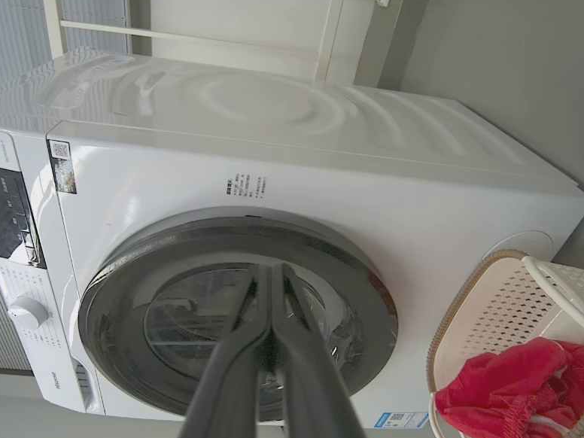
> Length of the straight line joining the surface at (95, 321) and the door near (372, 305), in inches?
Approximately 14.5 in.
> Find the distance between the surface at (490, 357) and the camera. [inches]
Approximately 21.0 in.
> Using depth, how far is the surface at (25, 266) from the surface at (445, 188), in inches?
Approximately 23.1 in.
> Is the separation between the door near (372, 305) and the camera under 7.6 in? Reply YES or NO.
NO.
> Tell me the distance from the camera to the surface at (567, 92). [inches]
Approximately 24.5 in.
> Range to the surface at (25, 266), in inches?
Approximately 19.7 in.
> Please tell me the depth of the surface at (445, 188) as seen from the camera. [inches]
Approximately 18.6 in.
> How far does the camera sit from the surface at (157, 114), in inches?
Approximately 19.9 in.
